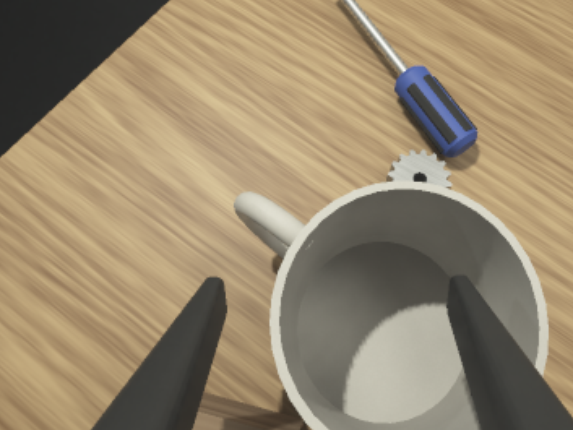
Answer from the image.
how far away is the screwdriver at [419, 91] from the camera in this shot
A. 25.2 centimetres
B. 36.4 centimetres
A.
What's the depth to the mug at [390, 318]?
A. 24.2 centimetres
B. 6.3 centimetres
C. 12.4 centimetres
D. 3.2 centimetres
A.
Could you estimate how far the gear at [419, 169] is from the camera?
A. 24.6 centimetres
B. 11.5 centimetres
A.
How far apart are the gear at [419, 169] and the screwdriver at [419, 91] in real space, point to point?
A. 2.2 centimetres
B. 17.8 centimetres
C. 8.8 centimetres
D. 4.4 centimetres
D.
what depth is the spot at [362, 244] at
A. 110.4 centimetres
B. 12.1 centimetres
C. 52.8 centimetres
D. 25.2 centimetres
D.
Please tell me whether the spot at [146, 13] or the spot at [114, 242] is farther from the camera.
A. the spot at [146, 13]
B. the spot at [114, 242]
A.
please estimate depth for the spot at [549, 364]
A. 23.2 centimetres
B. 11.3 centimetres
C. 5.4 centimetres
D. 48.0 centimetres
A.
Please report the distance between the lens and the spot at [228, 320].
A. 47.3 centimetres
B. 7.2 centimetres
C. 13.5 centimetres
D. 25.3 centimetres
D.
